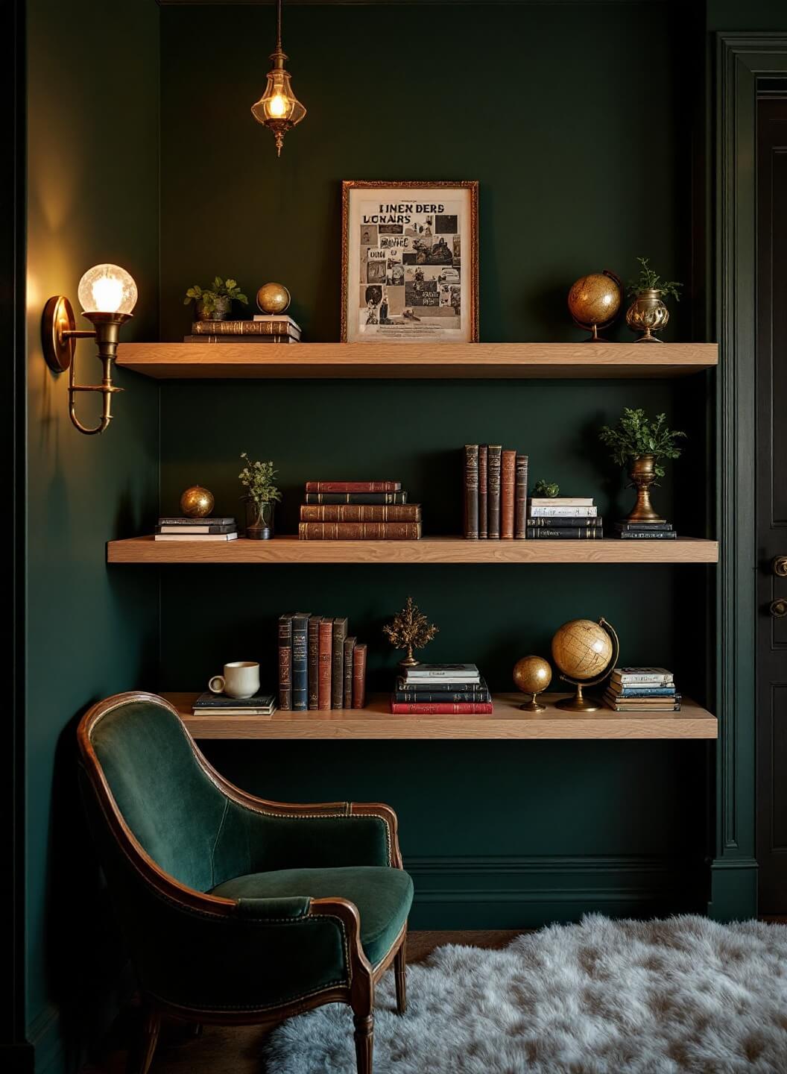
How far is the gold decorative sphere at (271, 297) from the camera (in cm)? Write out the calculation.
Endpoints: (256, 299), (290, 299)
Actual span ≈ 10.6 cm
Apparent span = 290 - 256 = 34 px
Focal length ≈ 860 px
Distance from the camera = focal length × actual span / apparent span = 860 × 10.6 / 34 = 268.1 cm
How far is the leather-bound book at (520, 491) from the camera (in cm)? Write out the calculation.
Endpoints: (522, 455), (520, 539)
Actual span ≈ 25.7 cm
Apparent span = √((522 - 520)² + (539 - 455)²) = 84 px
Distance from the camera = focal length × actual span / apparent span = 860 × 25.7 / 84 = 263.1 cm
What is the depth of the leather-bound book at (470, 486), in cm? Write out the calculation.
Endpoints: (471, 444), (471, 539)
Actual span ≈ 28.7 cm
Apparent span = 539 - 444 = 95 px
Distance from the camera = focal length × actual span / apparent span = 860 × 28.7 / 95 = 259.8 cm
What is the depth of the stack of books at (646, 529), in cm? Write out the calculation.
Endpoints: (614, 530), (675, 530)
Actual span ≈ 18.5 cm
Apparent span = 675 - 614 = 61 px
Distance from the camera = focal length × actual span / apparent span = 860 × 18.5 / 61 = 260.8 cm
